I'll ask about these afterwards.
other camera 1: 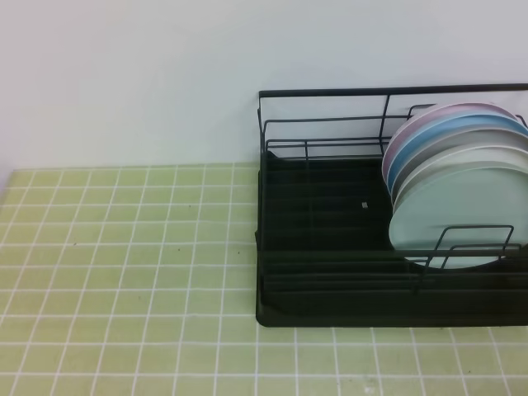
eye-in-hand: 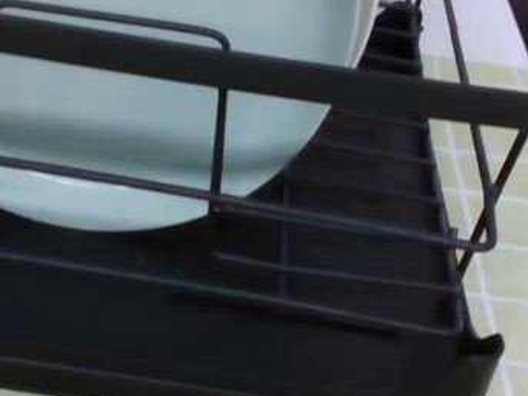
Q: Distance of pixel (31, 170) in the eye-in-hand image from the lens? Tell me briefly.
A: Depth: 33.7 centimeters.
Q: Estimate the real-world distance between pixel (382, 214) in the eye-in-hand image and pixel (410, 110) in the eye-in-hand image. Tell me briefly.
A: Roughly 14.0 centimeters.
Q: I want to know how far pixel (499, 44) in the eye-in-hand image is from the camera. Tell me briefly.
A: 58.3 centimeters or so.
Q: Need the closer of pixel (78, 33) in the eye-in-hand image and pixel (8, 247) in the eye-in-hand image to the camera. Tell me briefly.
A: I'd say pixel (78, 33) in the eye-in-hand image.
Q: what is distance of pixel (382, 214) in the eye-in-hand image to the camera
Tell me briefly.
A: About 41.6 centimeters.
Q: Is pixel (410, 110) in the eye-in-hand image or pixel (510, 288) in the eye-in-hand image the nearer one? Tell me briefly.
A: Closer: pixel (410, 110) in the eye-in-hand image
